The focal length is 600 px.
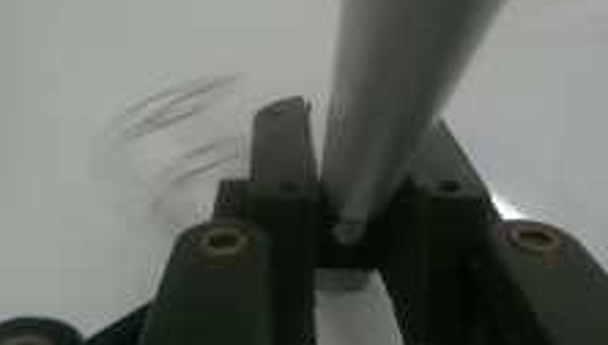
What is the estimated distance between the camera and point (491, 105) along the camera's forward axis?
118 millimetres

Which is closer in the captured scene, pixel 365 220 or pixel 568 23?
pixel 365 220

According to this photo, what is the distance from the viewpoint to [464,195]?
76 mm

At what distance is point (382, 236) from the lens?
0.297 feet

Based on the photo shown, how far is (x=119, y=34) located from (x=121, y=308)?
0.075 m

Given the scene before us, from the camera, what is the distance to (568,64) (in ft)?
0.375

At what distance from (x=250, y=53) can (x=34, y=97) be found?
7.0cm

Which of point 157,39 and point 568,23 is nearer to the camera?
point 568,23

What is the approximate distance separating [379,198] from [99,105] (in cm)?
10.3

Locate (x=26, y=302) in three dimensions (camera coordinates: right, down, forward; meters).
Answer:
(-0.068, 0.032, 0.148)

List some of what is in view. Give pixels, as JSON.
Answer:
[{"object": "smooth grey tapered pen barrel", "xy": [423, 4]}]

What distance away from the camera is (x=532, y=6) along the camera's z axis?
120mm

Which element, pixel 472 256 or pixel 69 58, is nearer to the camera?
pixel 472 256

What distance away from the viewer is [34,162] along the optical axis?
0.161m

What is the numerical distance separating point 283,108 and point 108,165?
0.210 feet

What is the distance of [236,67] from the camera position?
0.144 metres

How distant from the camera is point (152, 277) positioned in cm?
13.6

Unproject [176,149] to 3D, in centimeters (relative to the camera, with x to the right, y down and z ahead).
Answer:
(-3.1, -0.6, 14.4)
